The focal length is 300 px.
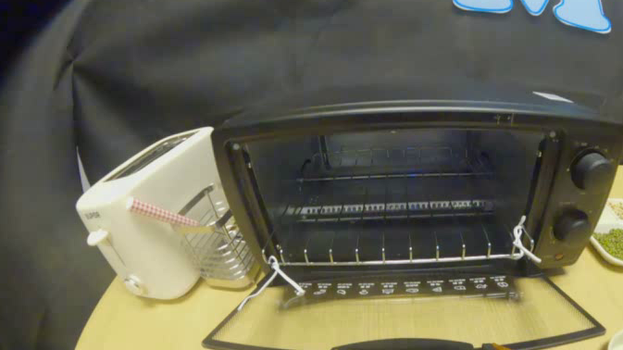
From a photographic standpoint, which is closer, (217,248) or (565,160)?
(565,160)

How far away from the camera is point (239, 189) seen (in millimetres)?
257

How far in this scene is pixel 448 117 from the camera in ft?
0.589

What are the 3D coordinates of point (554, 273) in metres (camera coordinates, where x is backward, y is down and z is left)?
(-0.217, 0.113, -0.252)

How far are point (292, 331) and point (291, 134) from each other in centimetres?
20.3

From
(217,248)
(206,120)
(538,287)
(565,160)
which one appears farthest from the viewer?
(206,120)

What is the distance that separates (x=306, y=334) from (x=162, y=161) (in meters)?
0.255

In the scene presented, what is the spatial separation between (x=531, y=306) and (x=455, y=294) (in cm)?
7.9

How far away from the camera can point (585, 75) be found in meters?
0.360

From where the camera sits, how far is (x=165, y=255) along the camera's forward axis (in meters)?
0.318

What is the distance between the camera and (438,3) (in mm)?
398

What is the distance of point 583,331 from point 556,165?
178mm

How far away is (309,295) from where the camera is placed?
0.287 metres

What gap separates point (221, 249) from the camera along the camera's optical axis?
30.8 centimetres

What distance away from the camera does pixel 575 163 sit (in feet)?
0.530

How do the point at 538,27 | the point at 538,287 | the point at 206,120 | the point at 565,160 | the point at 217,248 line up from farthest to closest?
the point at 206,120, the point at 538,27, the point at 217,248, the point at 538,287, the point at 565,160

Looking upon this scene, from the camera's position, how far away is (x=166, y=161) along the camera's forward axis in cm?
31.0

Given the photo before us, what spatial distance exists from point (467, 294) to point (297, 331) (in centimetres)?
17.4

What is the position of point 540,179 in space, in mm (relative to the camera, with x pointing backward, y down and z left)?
(-184, -3, -178)

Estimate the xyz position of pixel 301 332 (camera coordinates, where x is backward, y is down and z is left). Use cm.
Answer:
(-24.7, 16.6, 2.0)

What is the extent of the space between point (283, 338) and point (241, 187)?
0.164 meters

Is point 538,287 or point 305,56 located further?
point 305,56

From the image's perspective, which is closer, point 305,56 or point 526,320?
point 526,320
